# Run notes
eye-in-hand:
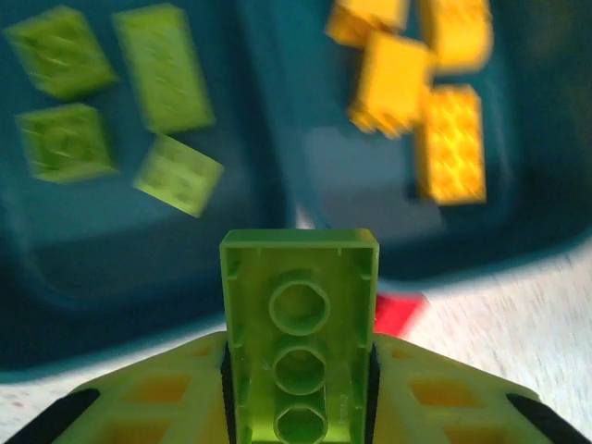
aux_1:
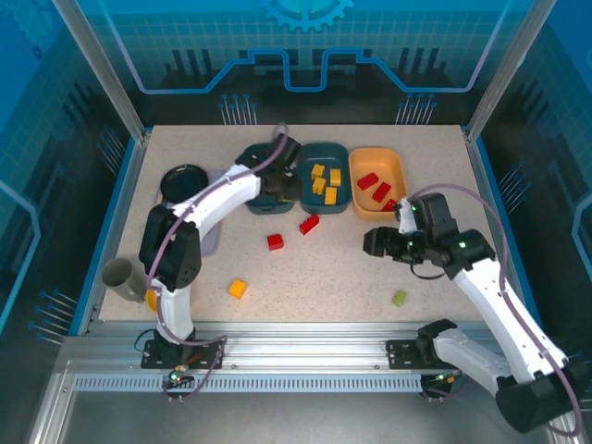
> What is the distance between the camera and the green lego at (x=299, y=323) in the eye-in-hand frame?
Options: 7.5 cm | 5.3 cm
7.5 cm
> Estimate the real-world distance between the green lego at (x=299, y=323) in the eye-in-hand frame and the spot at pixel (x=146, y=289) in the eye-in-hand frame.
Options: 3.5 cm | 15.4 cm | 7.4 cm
15.4 cm
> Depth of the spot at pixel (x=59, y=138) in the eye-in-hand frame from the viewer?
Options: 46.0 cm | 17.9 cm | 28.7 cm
17.9 cm
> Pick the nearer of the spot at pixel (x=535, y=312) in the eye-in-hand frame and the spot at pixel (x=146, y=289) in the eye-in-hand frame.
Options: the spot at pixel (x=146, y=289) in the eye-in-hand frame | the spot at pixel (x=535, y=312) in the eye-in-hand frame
the spot at pixel (x=146, y=289) in the eye-in-hand frame
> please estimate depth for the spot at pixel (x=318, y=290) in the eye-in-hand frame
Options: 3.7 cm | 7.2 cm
7.2 cm
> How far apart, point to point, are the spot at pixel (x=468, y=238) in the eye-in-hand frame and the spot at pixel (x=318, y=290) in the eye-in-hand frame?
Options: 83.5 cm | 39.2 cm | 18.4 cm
18.4 cm
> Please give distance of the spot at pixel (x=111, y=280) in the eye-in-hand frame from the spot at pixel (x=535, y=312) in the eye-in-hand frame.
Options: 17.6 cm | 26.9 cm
26.9 cm
